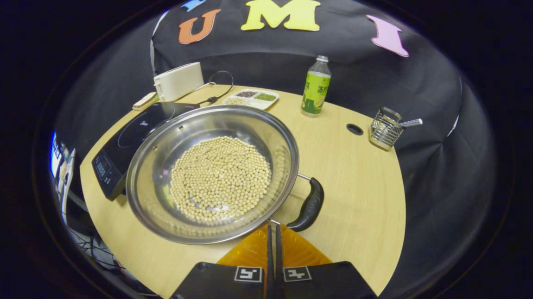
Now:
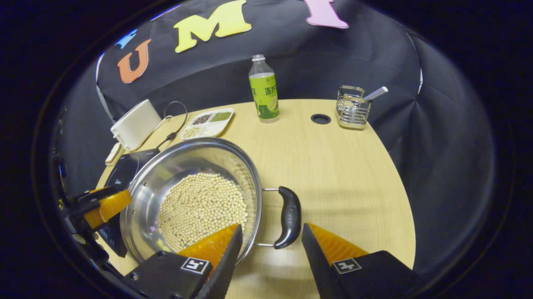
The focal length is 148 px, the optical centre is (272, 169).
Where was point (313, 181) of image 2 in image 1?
[333, 177]
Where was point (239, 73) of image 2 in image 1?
[295, 65]
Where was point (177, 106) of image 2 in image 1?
[225, 76]
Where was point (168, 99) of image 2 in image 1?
[218, 68]
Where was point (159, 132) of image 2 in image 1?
[198, 93]
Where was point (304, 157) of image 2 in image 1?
[332, 155]
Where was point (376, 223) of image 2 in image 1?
[373, 231]
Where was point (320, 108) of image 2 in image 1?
[356, 119]
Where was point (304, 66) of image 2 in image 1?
[356, 79]
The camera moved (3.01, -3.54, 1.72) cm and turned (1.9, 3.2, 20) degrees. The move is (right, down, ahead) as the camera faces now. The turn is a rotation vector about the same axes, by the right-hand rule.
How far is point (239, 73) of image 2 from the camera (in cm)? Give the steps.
In image 1: (295, 65)
Lens distortion: too large to triangulate
Depth ≈ 48.5 cm
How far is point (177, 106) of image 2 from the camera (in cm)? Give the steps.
In image 1: (225, 76)
Lens distortion: too large to triangulate
Depth ≈ 55.8 cm
